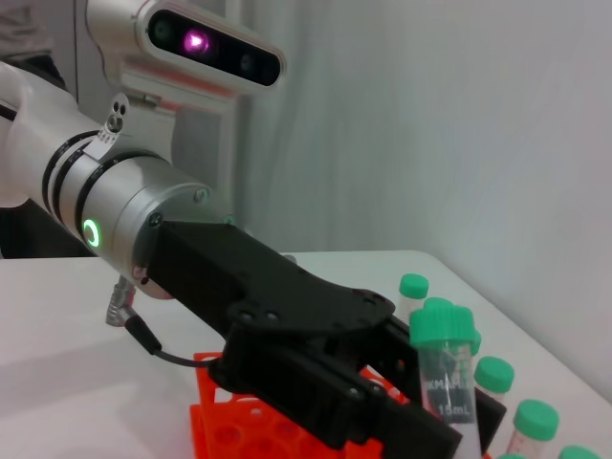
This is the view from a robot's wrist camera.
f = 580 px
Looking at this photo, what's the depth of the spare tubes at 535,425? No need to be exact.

Roughly 12 in.

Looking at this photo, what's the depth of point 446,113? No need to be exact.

Roughly 29 in.

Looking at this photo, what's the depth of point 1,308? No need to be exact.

Roughly 20 in.

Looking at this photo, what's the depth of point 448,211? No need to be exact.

Roughly 29 in.

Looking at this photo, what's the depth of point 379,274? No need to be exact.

Roughly 27 in.

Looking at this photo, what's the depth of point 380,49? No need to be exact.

Roughly 35 in.

